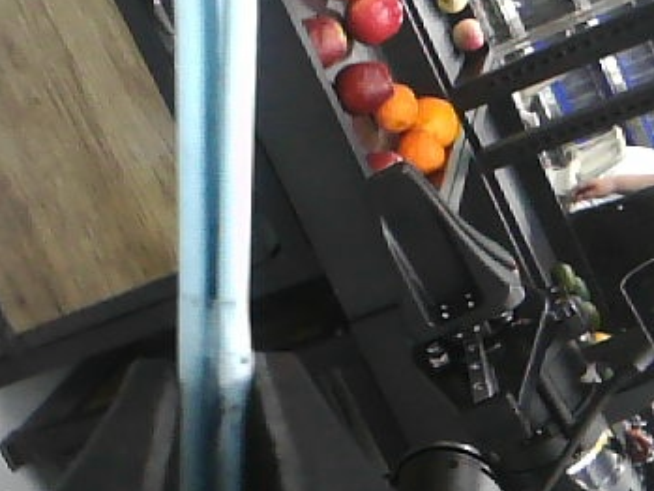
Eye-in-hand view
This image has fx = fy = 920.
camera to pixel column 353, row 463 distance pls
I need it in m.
0.09
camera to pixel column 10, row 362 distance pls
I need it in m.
1.41
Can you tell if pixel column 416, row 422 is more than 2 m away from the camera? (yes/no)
no
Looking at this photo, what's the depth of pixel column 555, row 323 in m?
0.45
